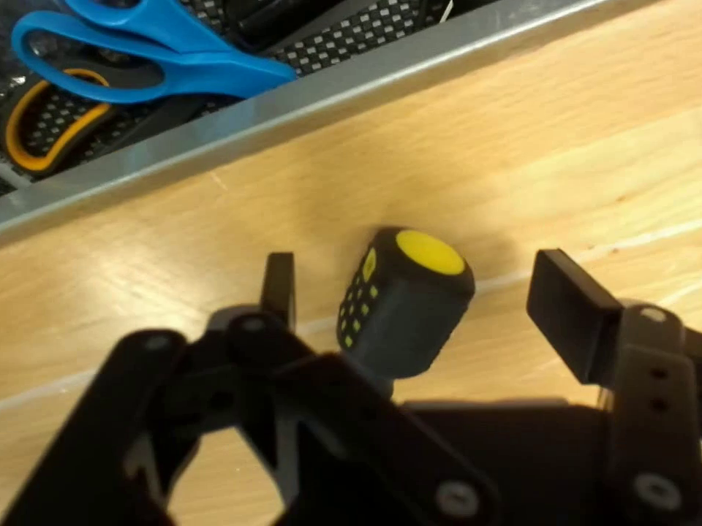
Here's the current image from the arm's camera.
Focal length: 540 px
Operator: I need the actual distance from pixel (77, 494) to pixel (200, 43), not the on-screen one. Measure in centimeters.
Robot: 23.6 centimeters
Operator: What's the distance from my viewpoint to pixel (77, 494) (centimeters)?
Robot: 7.2 centimeters
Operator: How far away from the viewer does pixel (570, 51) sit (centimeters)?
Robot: 16.3 centimeters
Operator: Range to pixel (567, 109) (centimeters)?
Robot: 17.2 centimeters
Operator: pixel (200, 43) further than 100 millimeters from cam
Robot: Yes
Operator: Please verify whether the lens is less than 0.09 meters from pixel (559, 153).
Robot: No
